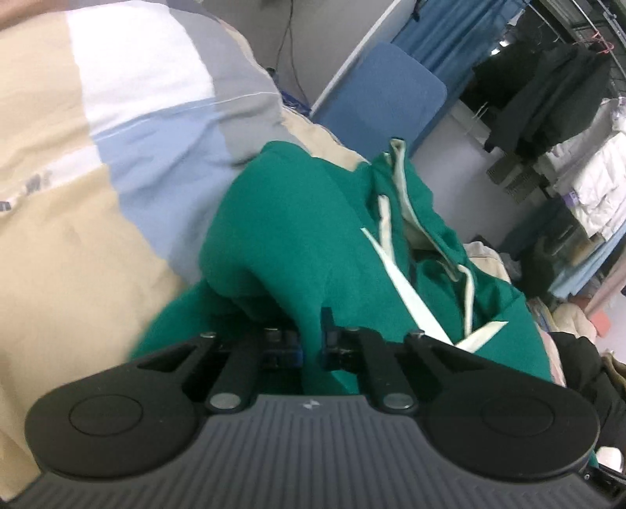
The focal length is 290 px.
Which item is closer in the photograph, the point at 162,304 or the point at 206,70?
the point at 162,304

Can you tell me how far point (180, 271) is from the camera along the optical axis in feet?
0.66

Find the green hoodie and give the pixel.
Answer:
(297, 235)

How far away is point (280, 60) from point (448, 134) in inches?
54.19

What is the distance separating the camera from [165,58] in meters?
0.26

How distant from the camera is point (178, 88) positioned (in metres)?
0.27

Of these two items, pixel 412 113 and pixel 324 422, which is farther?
pixel 412 113

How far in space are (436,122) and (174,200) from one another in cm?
200.7

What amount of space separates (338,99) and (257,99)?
2.714 ft

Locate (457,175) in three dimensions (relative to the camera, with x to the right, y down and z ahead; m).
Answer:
(1.088, -0.519, 1.987)

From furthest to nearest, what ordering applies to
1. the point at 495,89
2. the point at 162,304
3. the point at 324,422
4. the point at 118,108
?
the point at 495,89 > the point at 118,108 > the point at 162,304 > the point at 324,422

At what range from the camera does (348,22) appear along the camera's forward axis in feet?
3.02

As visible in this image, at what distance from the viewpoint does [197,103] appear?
288 millimetres

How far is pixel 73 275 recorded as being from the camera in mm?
139

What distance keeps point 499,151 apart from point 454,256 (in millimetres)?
1941

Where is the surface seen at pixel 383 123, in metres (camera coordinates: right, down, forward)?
(0.284, -0.490, 1.104)

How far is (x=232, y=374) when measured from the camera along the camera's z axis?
0.237ft

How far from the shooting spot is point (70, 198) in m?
0.16
